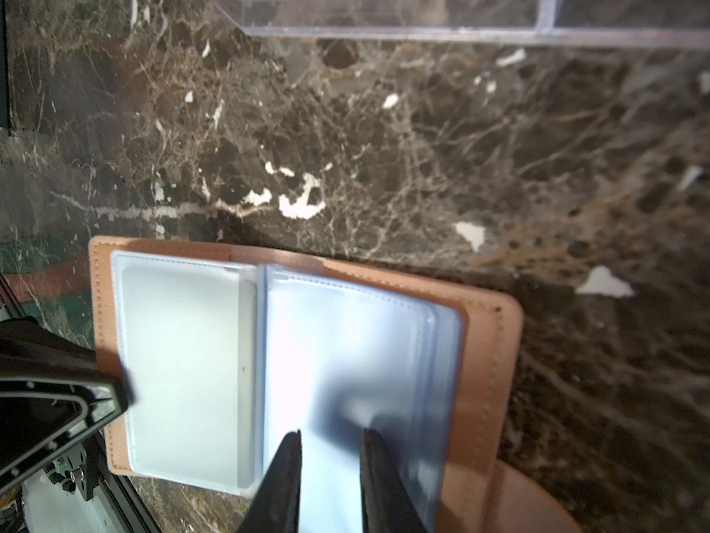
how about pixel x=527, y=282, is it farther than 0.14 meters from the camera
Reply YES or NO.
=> NO
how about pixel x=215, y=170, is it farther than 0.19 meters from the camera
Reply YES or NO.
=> NO
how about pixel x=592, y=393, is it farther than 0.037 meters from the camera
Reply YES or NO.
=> YES
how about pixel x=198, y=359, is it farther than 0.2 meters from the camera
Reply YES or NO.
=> NO
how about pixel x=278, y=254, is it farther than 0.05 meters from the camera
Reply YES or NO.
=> YES
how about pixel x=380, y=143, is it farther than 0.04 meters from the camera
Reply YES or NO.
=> YES
